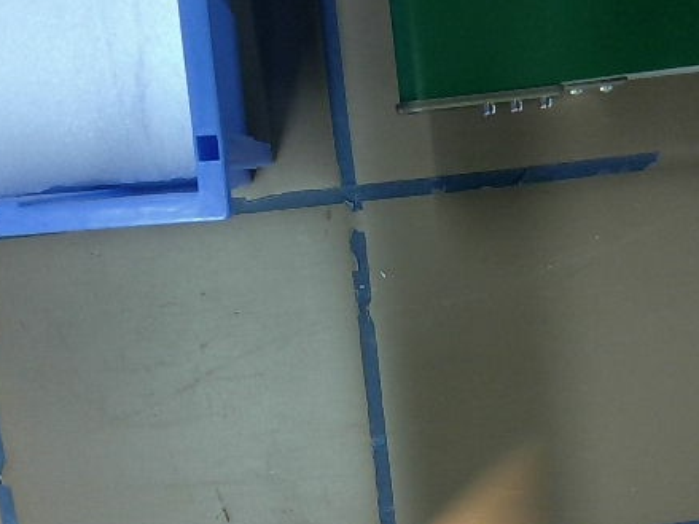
<question>How far from the camera would you say the point at x=343, y=75 is (cm)? Roughly is fine.</question>
<answer>Around 44 cm</answer>
<question>How far from the camera would you say the point at x=551, y=39 is (cm)? Roughly is fine.</question>
<answer>Around 36 cm</answer>
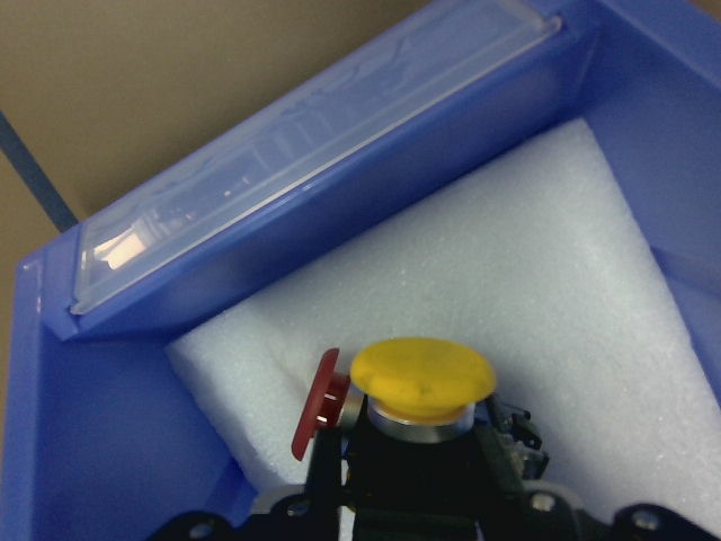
<question>How far from the camera would you say the point at x=377, y=451 is (cm)? Roughly is fine.</question>
<answer>Around 14 cm</answer>
<question>How far from the camera would you say the point at x=204, y=424 is (cm)? Roughly is fine.</question>
<answer>Around 20 cm</answer>
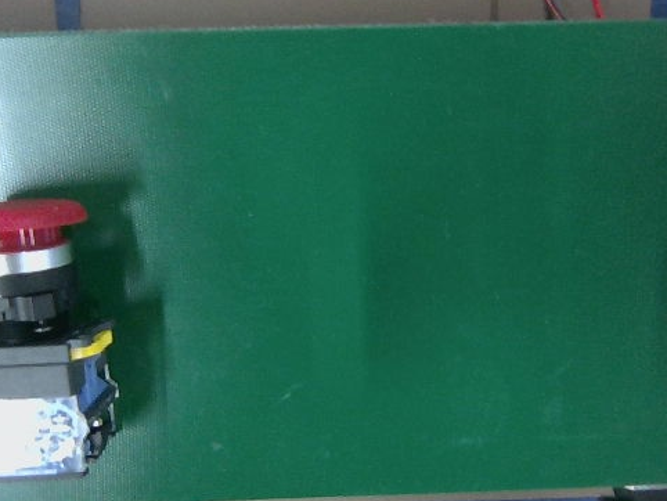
<question>How far from the camera would you say the point at x=130, y=97 is (cm)? Roughly is fine.</question>
<answer>Around 20 cm</answer>
<question>How far from the camera would you say the point at x=260, y=206 is (cm)? Roughly is fine.</question>
<answer>Around 20 cm</answer>
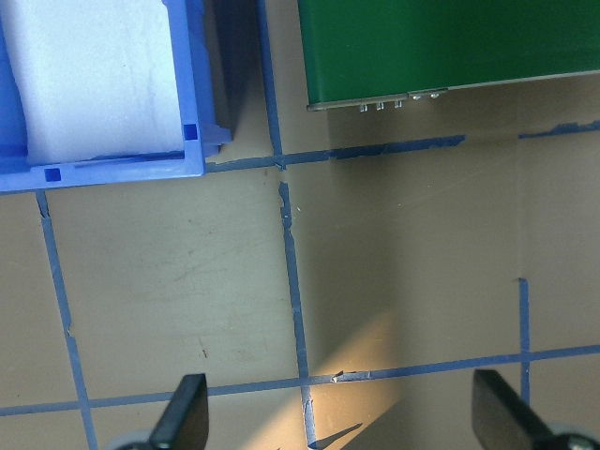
<question>How far from the camera would you say the point at x=99, y=99 is (cm)? Roughly is fine.</question>
<answer>Around 39 cm</answer>
<question>How far from the camera would you say the point at x=282, y=360 is (cm)? Roughly is fine.</question>
<answer>Around 47 cm</answer>
